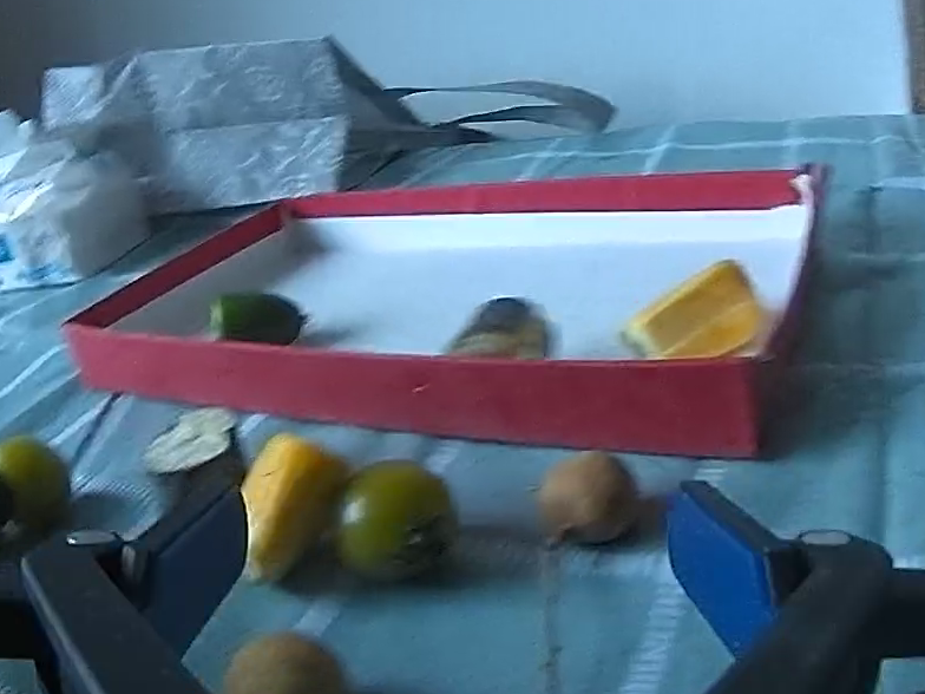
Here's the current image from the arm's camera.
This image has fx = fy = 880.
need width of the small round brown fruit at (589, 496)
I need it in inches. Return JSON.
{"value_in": 1.1}

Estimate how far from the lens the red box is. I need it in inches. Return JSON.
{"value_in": 10.5}

